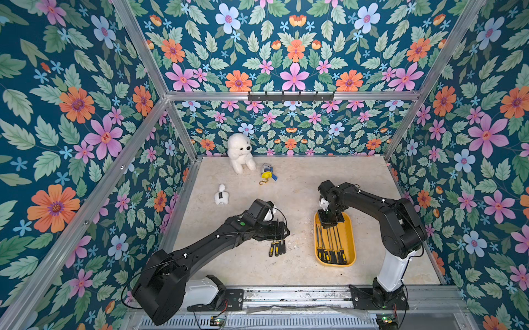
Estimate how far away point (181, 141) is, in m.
1.144
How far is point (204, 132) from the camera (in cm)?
113.8
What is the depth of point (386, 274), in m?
0.618
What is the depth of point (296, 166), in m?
1.185
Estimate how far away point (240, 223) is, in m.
0.611
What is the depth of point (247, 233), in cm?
60.7
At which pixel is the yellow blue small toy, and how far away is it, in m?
(266, 171), 1.099 m
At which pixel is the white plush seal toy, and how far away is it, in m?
(239, 147), 1.032 m
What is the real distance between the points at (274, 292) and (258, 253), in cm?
16.1
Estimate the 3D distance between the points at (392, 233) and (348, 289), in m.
0.415
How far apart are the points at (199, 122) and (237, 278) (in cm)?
79.2
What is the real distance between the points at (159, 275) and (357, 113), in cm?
105.4
